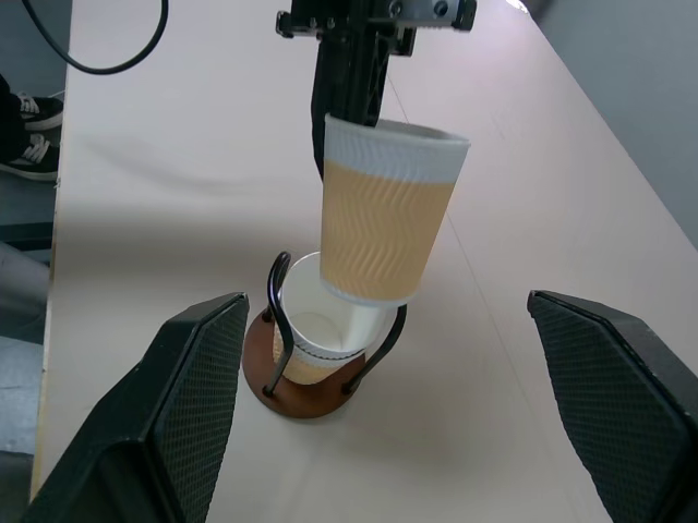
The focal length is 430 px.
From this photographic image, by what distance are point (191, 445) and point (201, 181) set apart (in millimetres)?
386

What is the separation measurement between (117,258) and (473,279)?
343mm

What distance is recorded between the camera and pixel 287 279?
0.270 m

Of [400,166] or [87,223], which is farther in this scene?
[87,223]

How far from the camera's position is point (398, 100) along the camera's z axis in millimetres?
564

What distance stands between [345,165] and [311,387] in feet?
0.689

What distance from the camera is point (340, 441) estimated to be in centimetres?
33.5

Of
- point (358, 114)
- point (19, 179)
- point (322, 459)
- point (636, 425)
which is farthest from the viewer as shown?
point (19, 179)

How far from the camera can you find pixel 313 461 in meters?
0.323

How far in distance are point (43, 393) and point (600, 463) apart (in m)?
0.345

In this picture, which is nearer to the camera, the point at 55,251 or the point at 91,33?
the point at 55,251

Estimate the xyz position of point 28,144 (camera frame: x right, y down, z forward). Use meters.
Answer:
(-0.841, -0.314, 1.131)

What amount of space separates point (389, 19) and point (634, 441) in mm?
168

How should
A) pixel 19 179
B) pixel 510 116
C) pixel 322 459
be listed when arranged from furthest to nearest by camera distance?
pixel 19 179
pixel 510 116
pixel 322 459

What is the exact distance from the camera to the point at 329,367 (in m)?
0.281

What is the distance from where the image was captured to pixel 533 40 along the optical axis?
2.538ft

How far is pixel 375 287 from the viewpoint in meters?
0.218

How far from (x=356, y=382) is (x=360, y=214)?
173mm

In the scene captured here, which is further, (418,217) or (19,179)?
(19,179)

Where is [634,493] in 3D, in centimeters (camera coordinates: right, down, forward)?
(4.6, 3.6, 6.7)

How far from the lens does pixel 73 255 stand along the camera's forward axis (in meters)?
0.349

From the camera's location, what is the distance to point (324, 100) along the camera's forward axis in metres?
0.216

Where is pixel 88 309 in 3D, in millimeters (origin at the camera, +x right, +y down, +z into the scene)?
(-199, 38, 332)
